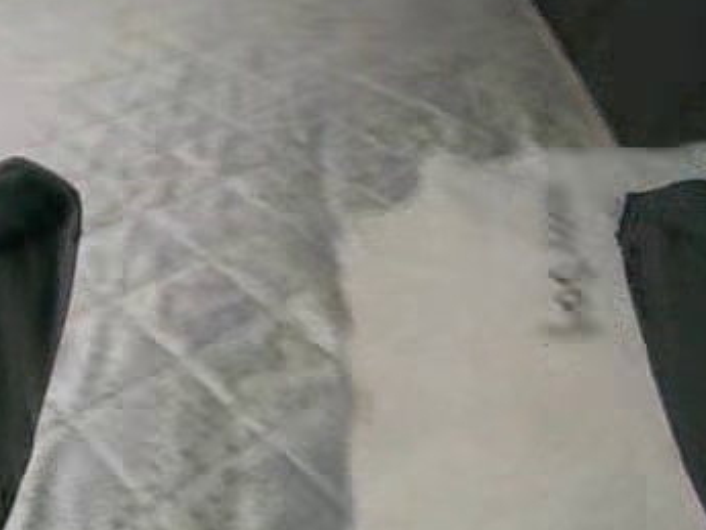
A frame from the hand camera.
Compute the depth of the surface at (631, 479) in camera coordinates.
37.8 centimeters
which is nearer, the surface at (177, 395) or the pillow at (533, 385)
the pillow at (533, 385)
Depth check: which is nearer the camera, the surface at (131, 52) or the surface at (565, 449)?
the surface at (565, 449)
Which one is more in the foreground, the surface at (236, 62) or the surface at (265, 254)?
the surface at (265, 254)
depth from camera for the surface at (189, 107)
93.7 centimeters
